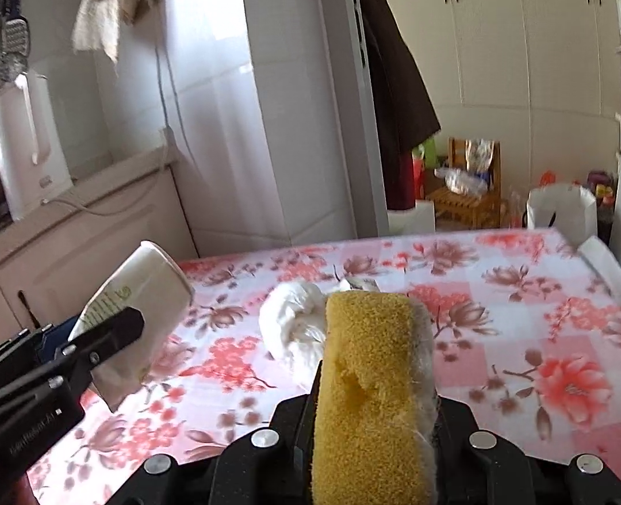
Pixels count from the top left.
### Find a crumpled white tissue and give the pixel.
column 294, row 325

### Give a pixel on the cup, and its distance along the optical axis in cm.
column 139, row 302, 18.4 cm

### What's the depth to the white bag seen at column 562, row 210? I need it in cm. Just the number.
122.6

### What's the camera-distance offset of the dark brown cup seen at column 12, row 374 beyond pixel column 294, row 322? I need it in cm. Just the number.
not found

